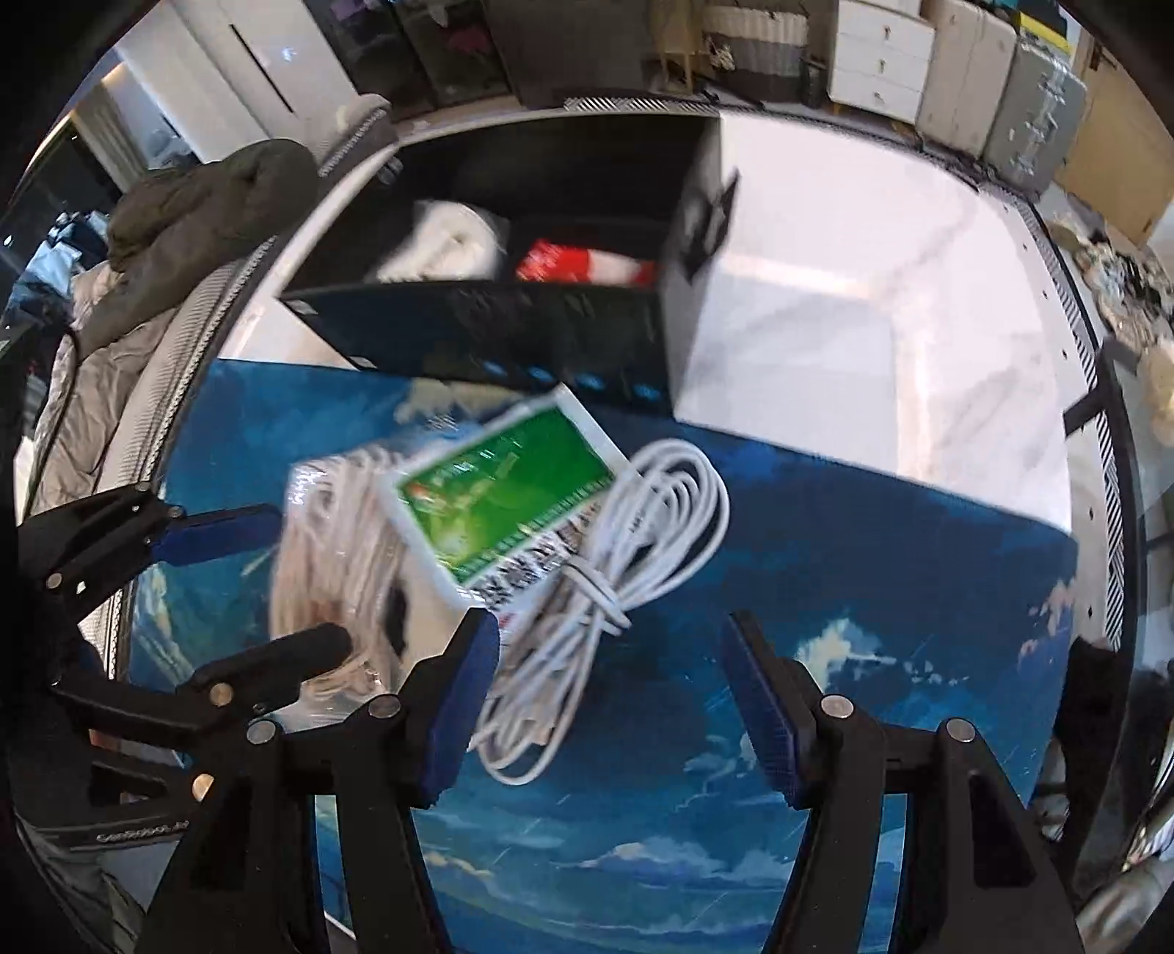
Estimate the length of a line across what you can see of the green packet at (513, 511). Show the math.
True size ≈ 6.9 cm
Endpoints: (430, 566), (614, 445)
Apparent size = √((614 - 430)² + (566 - 445)²) = 220 px
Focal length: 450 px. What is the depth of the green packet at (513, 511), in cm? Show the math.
Depth = focal length · true size / apparent size = 450 · 6.9 / 220 = 14.1 cm
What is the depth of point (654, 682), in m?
0.134
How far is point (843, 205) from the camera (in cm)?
18.0
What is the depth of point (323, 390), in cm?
19.4
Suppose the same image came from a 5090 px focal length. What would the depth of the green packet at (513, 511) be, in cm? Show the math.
Depth = focal length · true size / apparent size = 5090 · 6.9 / 220 = 159.6 cm
